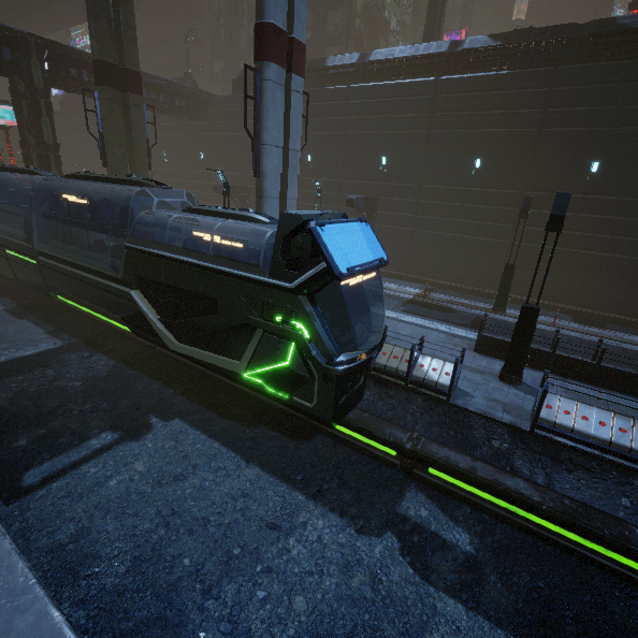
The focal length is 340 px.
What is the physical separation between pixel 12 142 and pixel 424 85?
63.5 meters

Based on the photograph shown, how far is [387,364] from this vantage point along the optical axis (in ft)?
34.6

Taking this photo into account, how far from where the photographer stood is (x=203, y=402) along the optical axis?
1051cm

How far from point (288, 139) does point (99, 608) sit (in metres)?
13.9

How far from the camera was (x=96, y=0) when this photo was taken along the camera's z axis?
15.4m

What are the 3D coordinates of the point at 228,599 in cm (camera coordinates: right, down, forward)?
(-146, 452, 568)

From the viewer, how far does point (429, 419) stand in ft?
31.3

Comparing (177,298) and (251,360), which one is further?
(177,298)

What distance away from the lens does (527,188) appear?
62.8 ft

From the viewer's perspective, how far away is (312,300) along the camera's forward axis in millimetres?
7389

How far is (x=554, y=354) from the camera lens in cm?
1124

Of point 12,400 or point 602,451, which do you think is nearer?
point 602,451

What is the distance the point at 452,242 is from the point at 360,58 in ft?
45.7

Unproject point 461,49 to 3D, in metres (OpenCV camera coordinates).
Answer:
(8.23, -15.56, 19.36)

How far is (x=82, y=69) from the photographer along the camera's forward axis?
21.9 metres

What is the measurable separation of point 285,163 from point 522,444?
1228 cm

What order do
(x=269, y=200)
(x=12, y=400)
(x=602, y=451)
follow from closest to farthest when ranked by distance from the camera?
1. (x=602, y=451)
2. (x=12, y=400)
3. (x=269, y=200)

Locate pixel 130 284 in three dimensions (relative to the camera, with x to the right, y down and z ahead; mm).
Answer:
(-5879, -1100, 10788)

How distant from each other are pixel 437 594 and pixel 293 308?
18.9 ft

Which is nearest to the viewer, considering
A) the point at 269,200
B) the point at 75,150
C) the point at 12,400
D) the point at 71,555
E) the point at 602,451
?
the point at 71,555

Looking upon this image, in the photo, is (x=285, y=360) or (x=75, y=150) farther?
(x=75, y=150)

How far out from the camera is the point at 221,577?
5989 mm

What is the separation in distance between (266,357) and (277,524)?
3672 millimetres
